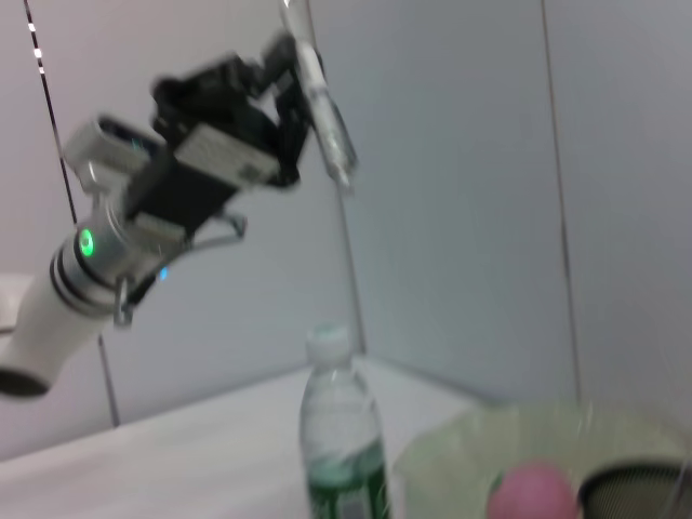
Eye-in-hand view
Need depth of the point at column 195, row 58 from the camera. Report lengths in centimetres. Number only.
85.6

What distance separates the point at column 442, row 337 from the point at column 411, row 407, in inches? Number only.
3.7

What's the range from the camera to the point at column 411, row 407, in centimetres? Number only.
77.2

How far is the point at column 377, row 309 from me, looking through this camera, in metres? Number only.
0.934

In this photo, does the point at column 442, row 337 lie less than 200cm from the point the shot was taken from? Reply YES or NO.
YES

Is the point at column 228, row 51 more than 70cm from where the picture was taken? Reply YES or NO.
YES

